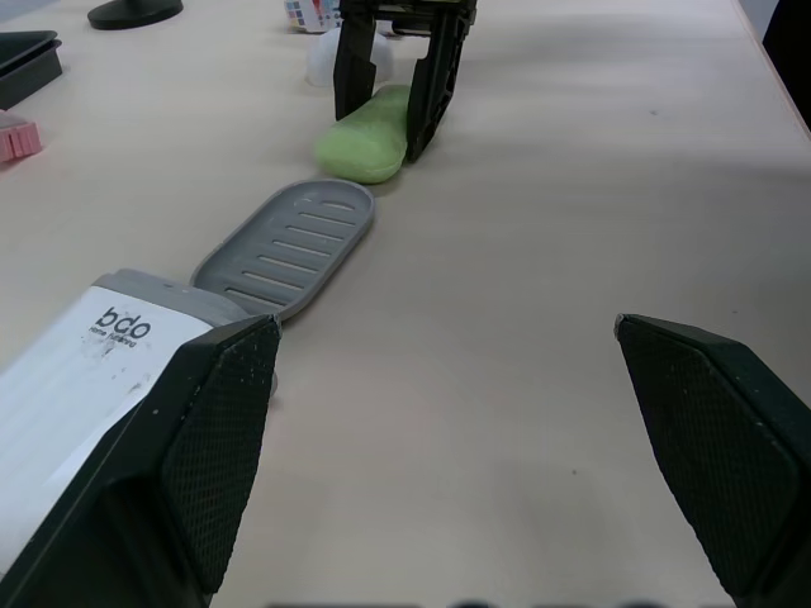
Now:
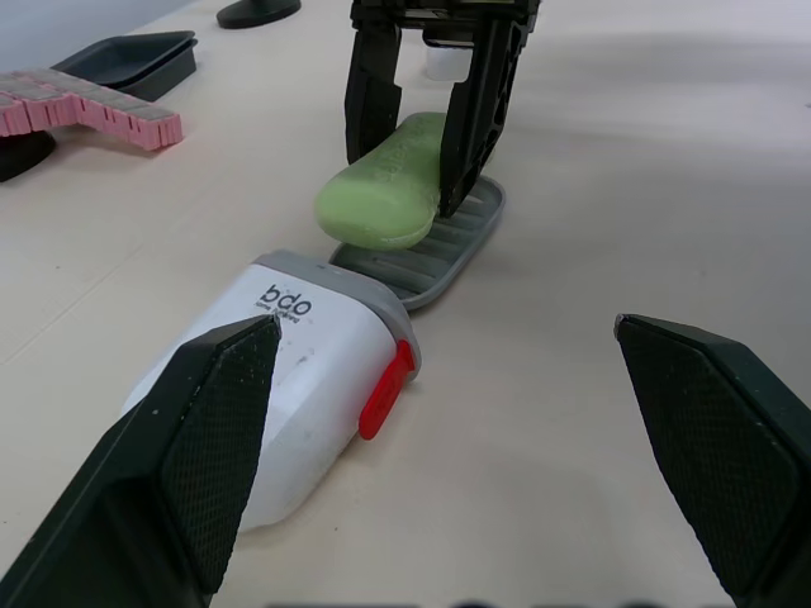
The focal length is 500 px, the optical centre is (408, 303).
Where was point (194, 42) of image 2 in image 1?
[57, 43]
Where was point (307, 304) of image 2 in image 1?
[146, 326]
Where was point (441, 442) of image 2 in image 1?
[297, 458]
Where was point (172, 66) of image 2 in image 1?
[30, 69]
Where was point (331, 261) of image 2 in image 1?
[193, 278]
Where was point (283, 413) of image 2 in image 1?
hidden
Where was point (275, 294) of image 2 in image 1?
[112, 317]
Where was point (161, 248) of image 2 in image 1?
[8, 271]
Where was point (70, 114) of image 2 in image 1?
out of view
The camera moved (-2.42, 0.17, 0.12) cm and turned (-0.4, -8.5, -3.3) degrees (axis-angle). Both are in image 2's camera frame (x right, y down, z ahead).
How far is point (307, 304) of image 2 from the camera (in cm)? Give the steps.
Same point in image 1: (146, 326)
Lens distortion: small
Without the rotation = (146, 326) rotated by (0.4, 8.5, 3.3) degrees = (234, 309)
Parallax in x = 234 - 307 = -73 px
Pixels from centre = 234 - 408 = -174 px
Depth = (focal length * move right - pixels from centre * move ahead) / parallax = (500 * (-2.42) - (-174) * 0.12) / (-73) = (-1210 - (-20.88)) / (-73) = -1189.12 / (-73) = 16.3 cm
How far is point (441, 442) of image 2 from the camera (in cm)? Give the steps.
Same point in image 1: (297, 458)
Lens distortion: small
Without the rotation = (297, 458) rotated by (0.4, 8.5, 3.3) degrees = (365, 446)
Parallax in x = 365 - 441 = -76 px
Pixels from centre = 365 - 408 = -43 px
Depth = (focal length * move right - pixels from centre * move ahead) / parallax = (500 * (-2.42) - (-43) * 0.12) / (-76) = (-1210 - (-5.16)) / (-76) = -1204.84 / (-76) = 15.9 cm
